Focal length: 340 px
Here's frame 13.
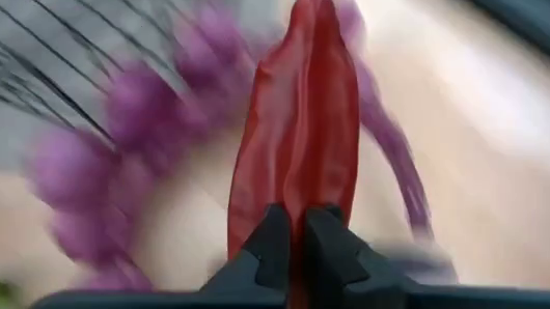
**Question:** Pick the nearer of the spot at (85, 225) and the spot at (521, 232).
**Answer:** The spot at (85, 225).

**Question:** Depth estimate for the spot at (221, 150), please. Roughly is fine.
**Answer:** Roughly 11 inches.

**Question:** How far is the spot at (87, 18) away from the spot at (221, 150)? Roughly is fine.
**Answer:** Roughly 7 inches.

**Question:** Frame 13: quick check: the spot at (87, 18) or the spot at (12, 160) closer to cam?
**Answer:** The spot at (12, 160).

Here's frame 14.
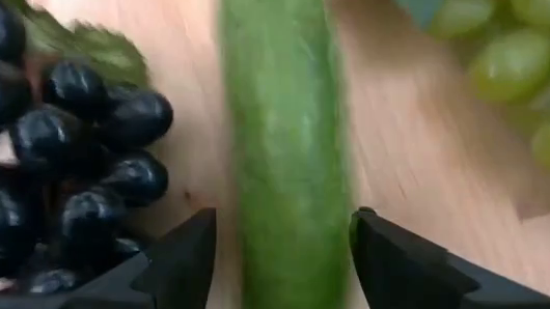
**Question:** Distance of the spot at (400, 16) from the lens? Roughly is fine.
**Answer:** Roughly 5 inches.

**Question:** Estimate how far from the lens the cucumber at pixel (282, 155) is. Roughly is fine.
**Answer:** Roughly 4 inches.

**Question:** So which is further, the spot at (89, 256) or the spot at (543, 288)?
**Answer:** The spot at (543, 288).

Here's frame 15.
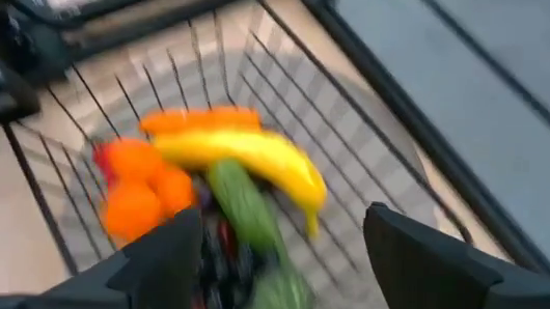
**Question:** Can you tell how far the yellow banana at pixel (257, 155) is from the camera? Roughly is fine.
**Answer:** Roughly 12 inches.

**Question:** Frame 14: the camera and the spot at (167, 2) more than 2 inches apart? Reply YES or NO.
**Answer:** YES.

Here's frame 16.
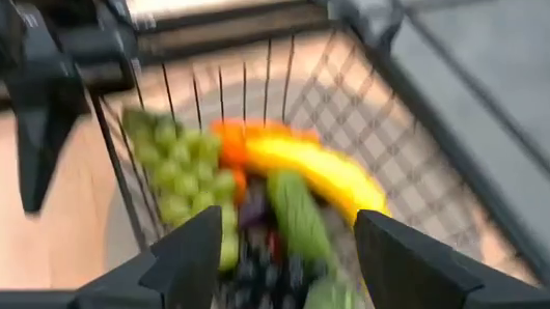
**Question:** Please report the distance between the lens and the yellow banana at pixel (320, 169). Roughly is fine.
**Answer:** Roughly 12 inches.

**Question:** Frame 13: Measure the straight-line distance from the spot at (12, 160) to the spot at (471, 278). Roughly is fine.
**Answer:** Roughly 14 inches.

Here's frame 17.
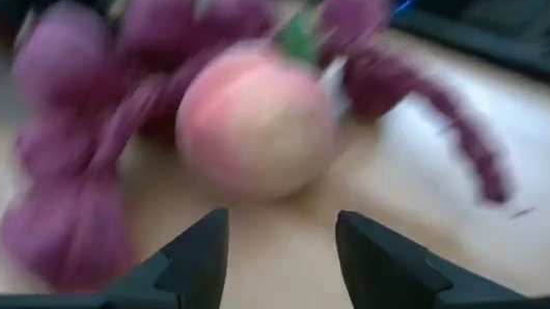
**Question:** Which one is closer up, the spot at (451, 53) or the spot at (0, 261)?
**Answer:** The spot at (0, 261).

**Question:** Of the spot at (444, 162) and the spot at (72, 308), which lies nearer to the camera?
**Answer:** The spot at (72, 308).

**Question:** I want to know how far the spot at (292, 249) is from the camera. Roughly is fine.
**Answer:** Roughly 7 inches.

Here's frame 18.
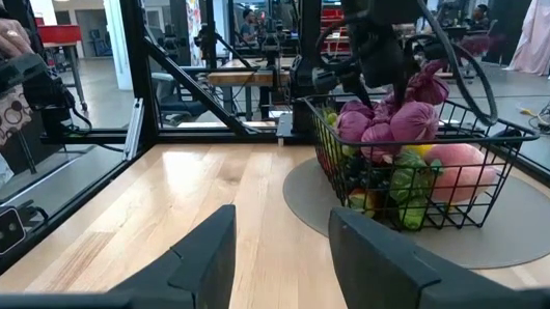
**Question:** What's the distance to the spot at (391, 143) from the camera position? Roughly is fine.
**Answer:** Roughly 15 inches.

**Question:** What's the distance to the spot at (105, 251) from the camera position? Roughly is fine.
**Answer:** Roughly 15 inches.

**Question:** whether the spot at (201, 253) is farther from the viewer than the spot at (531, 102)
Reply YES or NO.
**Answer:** NO.

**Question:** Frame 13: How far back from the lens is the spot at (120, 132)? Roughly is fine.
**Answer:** Roughly 7 inches.

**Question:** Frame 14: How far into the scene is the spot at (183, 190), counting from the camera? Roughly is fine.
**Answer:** Roughly 5 inches.

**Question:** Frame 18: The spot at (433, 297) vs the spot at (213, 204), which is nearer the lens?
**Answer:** The spot at (433, 297).

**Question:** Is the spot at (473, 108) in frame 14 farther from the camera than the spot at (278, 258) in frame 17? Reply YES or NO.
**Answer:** NO.

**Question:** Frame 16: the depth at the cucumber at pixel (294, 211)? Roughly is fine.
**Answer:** Roughly 11 inches.

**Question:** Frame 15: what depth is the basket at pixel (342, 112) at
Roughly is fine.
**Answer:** Roughly 16 inches.

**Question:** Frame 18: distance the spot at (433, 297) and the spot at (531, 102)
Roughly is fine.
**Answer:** Roughly 211 inches.

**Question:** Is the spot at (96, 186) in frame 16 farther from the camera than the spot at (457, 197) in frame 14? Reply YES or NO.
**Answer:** YES.

